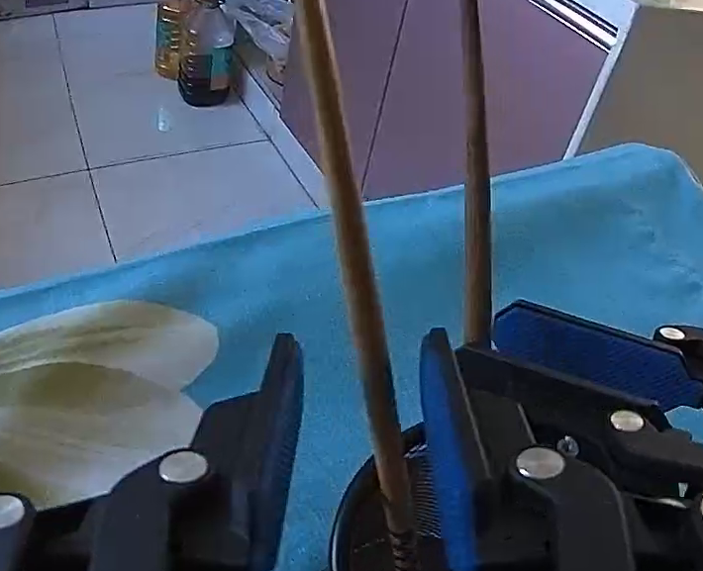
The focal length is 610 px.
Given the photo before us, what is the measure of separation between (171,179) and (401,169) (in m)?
0.66

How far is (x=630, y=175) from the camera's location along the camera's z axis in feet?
1.42

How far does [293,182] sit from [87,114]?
647 millimetres

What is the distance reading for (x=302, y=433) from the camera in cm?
25.1

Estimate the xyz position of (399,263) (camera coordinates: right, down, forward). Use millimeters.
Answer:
(25, -11, 320)

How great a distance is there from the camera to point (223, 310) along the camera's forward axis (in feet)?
0.91

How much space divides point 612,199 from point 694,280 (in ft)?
0.28

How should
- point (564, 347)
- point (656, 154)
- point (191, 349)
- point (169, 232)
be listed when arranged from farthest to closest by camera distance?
point (169, 232) → point (656, 154) → point (191, 349) → point (564, 347)

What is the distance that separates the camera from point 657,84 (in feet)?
2.33

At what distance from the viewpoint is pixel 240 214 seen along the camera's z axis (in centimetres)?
144.4

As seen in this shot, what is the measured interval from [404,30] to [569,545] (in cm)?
104.0

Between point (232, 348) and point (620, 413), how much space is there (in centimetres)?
18.9

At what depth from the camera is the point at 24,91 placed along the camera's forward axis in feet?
5.27

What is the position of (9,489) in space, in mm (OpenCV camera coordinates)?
(-131, 84, 201)

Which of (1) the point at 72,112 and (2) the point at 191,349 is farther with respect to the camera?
(1) the point at 72,112

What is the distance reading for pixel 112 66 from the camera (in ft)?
5.86

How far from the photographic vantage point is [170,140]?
1.59 metres

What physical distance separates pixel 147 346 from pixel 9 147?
1.49 meters

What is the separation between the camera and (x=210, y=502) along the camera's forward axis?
0.08 metres

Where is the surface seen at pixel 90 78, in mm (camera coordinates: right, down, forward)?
(-827, -627, 1712)

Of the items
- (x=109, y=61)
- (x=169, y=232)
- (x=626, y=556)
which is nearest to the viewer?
(x=626, y=556)

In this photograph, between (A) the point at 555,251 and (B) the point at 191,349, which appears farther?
(A) the point at 555,251

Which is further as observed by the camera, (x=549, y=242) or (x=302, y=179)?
(x=302, y=179)
